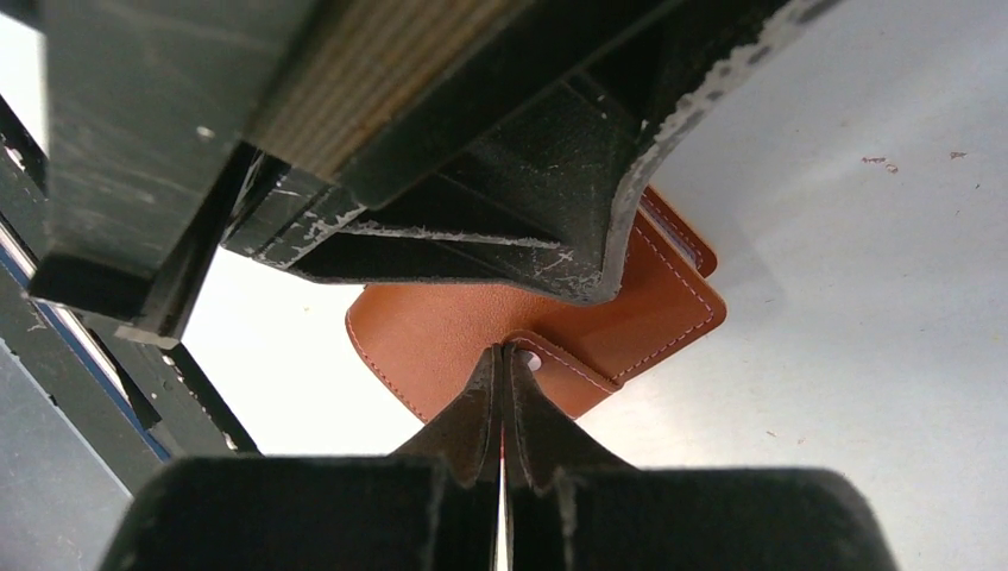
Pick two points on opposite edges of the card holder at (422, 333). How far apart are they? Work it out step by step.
True size ≈ 11.1 cm
Edge pixels: (383, 383), (715, 268)
Size in the image = √((715 - 383)² + (383 - 268)²) = 351 px
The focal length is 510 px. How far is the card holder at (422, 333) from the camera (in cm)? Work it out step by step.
Distance = focal length · true size / size in the image = 510 · 11.1 / 351 = 16.1 cm
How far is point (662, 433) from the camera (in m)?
0.18
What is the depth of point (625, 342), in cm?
14.0
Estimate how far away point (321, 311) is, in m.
0.21
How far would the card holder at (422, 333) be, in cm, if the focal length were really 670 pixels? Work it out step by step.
Distance = focal length · true size / size in the image = 670 · 11.1 / 351 = 21.2 cm
